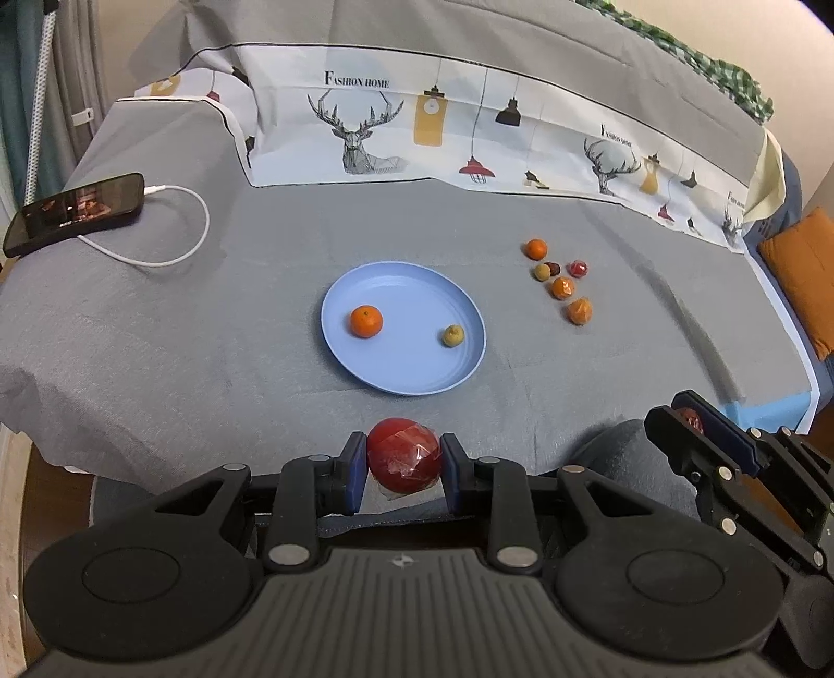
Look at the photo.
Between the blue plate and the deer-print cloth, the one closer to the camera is the blue plate.
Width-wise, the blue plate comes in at 20 centimeters.
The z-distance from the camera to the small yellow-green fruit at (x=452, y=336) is 46 centimeters.
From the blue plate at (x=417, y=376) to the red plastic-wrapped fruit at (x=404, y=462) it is 31 centimeters.
